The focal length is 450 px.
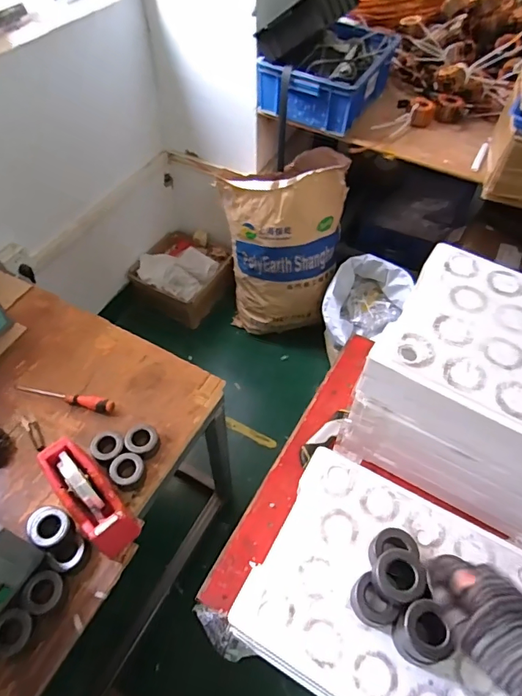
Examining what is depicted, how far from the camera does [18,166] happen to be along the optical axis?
4.065 feet

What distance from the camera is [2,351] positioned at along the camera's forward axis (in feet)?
3.319

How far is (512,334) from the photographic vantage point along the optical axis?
645 mm

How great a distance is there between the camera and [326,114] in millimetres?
1278

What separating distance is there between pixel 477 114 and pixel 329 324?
2.484 feet

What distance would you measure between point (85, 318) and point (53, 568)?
0.557m

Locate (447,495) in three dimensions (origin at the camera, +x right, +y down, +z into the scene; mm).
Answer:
(314, 248, 765)

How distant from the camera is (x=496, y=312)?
679mm

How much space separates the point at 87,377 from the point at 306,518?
0.554m

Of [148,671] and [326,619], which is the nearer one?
[326,619]

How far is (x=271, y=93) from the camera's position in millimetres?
1310

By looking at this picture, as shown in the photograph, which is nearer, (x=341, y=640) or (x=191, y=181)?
(x=341, y=640)

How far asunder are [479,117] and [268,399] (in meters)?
1.197

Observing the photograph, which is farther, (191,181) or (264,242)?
(191,181)

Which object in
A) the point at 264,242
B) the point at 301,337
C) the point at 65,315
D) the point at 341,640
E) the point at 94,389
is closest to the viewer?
the point at 341,640

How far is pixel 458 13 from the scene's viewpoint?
1.421m

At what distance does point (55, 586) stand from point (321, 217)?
1196mm

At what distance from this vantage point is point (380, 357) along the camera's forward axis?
63.1cm

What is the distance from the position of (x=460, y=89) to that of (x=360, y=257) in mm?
557

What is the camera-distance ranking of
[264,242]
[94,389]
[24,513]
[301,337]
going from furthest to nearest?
[301,337]
[264,242]
[94,389]
[24,513]

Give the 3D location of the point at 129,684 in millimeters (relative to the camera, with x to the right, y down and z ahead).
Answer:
(-333, 852, 1151)

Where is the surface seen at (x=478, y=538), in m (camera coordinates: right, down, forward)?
(0.312, 0.274, 0.654)

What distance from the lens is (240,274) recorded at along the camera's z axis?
165.5 cm
